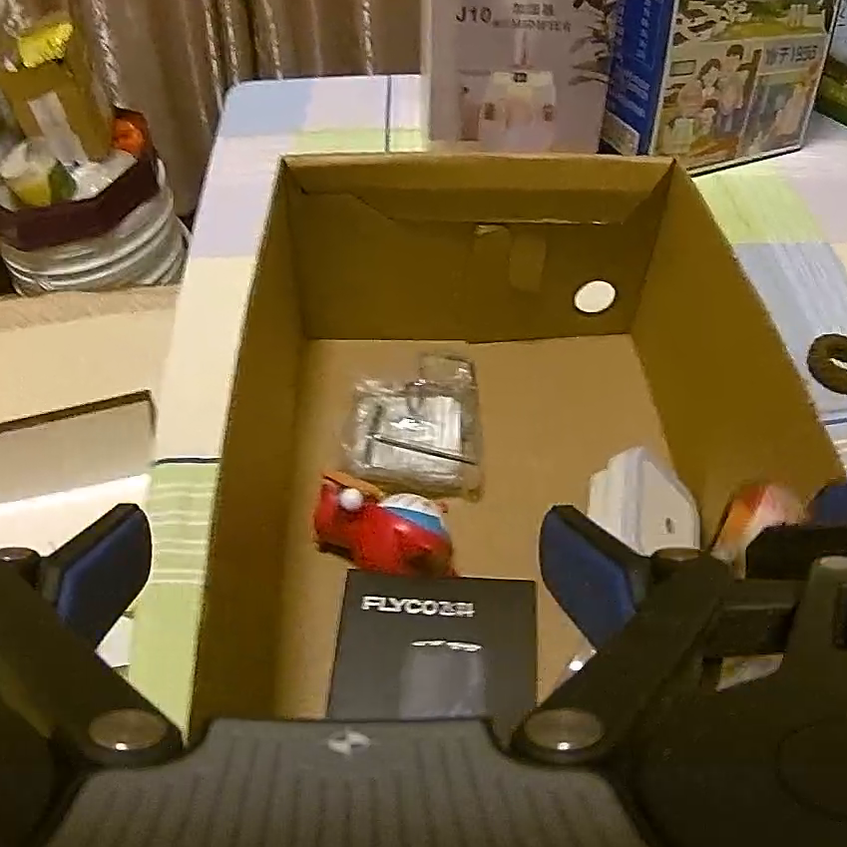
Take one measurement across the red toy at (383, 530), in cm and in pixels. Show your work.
Physical size ≈ 6.4 cm
Edges: (313, 512), (452, 549)
Size in the image = √((452 − 313)² + (549 − 512)²) = 144 px
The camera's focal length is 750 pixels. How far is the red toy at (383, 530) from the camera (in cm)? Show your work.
Distance from the camera = focal length × physical size ÷ size in the image = 750 × 6.4 ÷ 144 = 33.3 cm
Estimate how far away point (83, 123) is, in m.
1.001
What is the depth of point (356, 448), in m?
0.372
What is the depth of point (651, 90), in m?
0.503
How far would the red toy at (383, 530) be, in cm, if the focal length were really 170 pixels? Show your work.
Distance from the camera = focal length × physical size ÷ size in the image = 170 × 6.4 ÷ 144 = 7.6 cm
